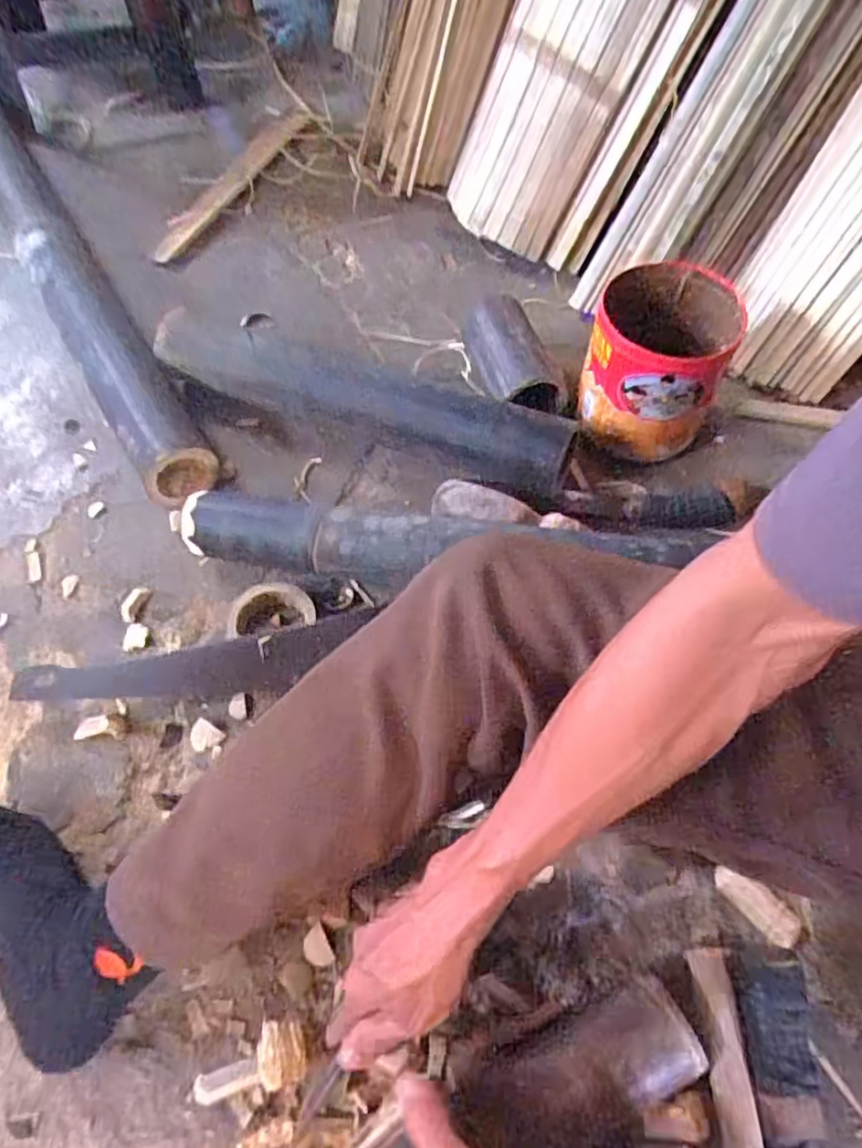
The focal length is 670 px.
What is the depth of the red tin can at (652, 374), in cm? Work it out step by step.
Opposite edges: (696, 263), (610, 451)
True size ~ 22.8 cm
Apparent size = sqrt((696 - 610)**2 + (451 - 263)**2) = 207 px
Distance from the camera = focal length * true size / apparent size = 670 * 22.8 / 207 = 73.8 cm
